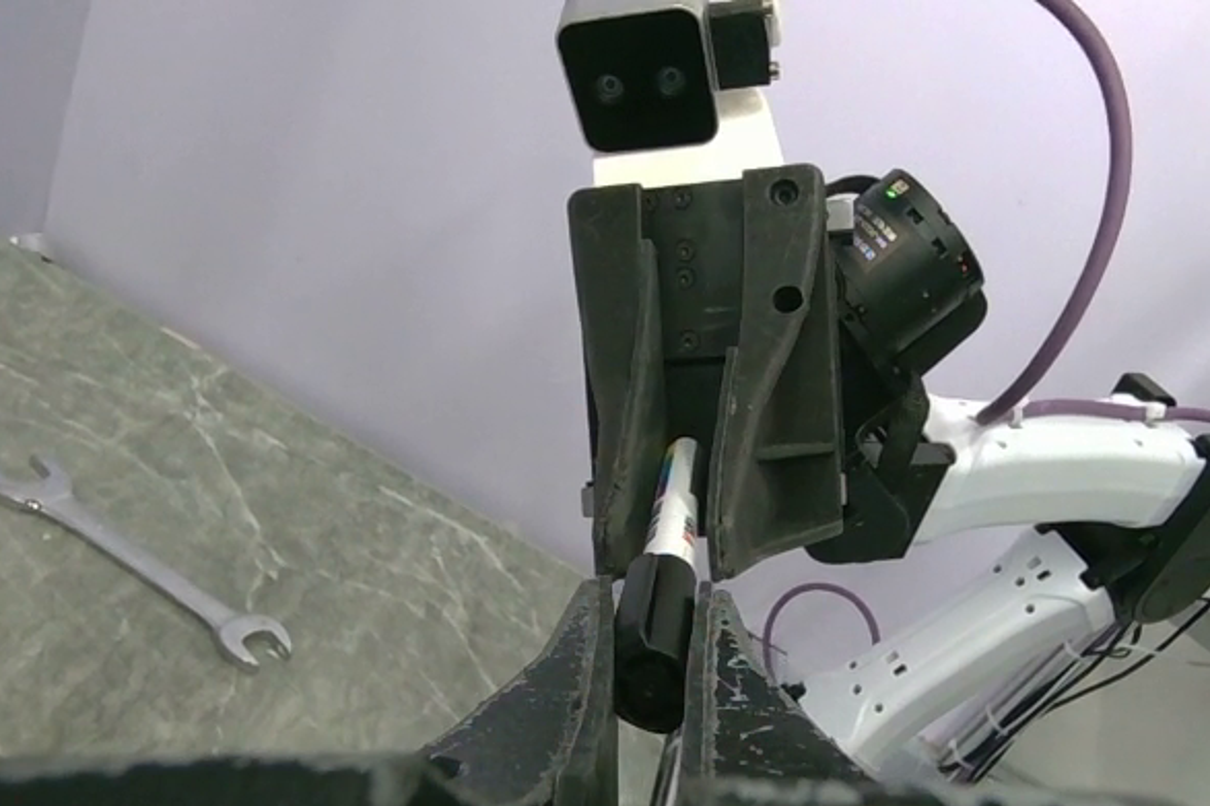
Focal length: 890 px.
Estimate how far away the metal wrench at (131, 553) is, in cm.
57.0
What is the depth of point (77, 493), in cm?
59.1
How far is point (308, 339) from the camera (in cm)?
81.5
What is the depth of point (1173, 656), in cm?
100.5
